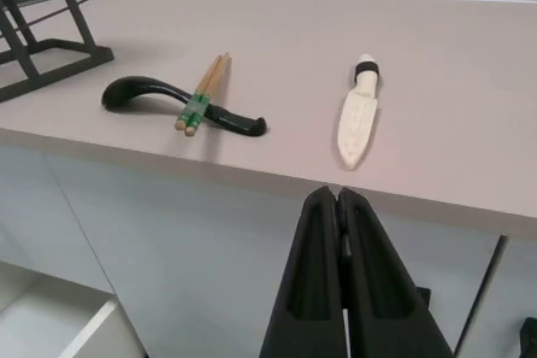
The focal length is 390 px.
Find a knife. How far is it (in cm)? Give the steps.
Position in the image: (360, 107)
Edges: (343, 108), (375, 116)
Size in pixels = sqrt((375 - 343)^2 + (116 - 108)^2) = 33 px
Physical size: about 2.6 cm
Depth = focal length * physical size / size in pixels = 390 * 2.6 / 33 = 30.7 cm
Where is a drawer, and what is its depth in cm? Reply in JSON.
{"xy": [36, 353], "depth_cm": 61.3}
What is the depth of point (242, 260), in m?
0.34
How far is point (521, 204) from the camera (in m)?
0.24
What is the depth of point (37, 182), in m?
0.37
